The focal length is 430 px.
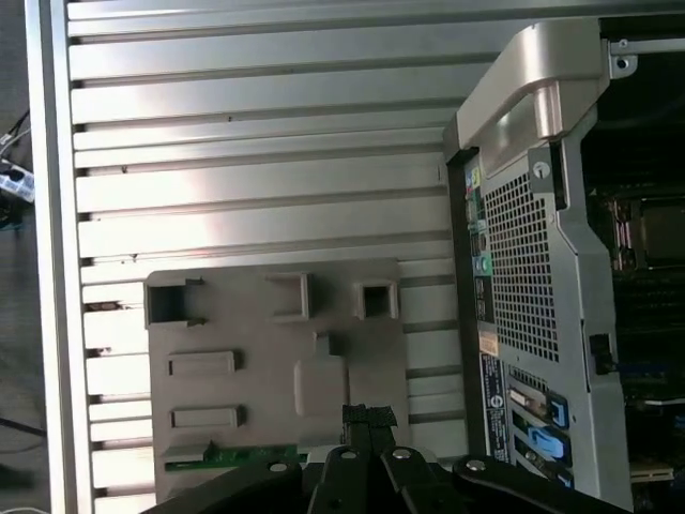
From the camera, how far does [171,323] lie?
1.060 feet

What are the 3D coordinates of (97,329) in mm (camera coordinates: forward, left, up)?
(365, 211, -57)

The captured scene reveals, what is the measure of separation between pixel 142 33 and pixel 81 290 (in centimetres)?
23.5

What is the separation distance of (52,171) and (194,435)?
261 mm

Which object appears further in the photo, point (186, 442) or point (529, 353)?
point (186, 442)

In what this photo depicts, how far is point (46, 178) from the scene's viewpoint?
1.203 feet

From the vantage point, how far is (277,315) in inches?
14.21

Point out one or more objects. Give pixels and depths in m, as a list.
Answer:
- grey slotted tray [258, 365]: 0.359 m

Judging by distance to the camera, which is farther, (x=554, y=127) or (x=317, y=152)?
(x=317, y=152)

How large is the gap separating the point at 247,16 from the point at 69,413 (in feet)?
1.259

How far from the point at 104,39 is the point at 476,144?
13.29 inches

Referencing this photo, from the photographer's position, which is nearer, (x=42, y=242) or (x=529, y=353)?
(x=529, y=353)

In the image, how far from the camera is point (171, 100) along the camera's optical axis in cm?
37.4

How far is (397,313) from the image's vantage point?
0.328 metres

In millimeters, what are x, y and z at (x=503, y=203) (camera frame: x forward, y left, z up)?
(287, -111, 40)

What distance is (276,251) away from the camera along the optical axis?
37.1 cm

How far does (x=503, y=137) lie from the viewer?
277 millimetres

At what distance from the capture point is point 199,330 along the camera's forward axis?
0.359 m
